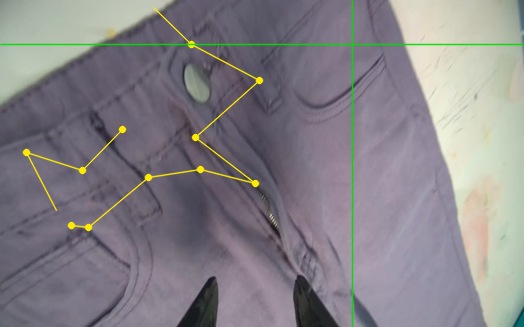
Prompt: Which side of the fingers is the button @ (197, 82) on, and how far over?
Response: left by 3.4 centimetres

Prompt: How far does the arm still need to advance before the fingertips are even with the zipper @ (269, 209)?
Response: about 5.4 centimetres

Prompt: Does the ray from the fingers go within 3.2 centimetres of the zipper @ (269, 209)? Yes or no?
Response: yes

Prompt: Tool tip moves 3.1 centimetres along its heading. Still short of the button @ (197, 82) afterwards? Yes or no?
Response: yes

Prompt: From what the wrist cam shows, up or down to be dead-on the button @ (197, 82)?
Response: up

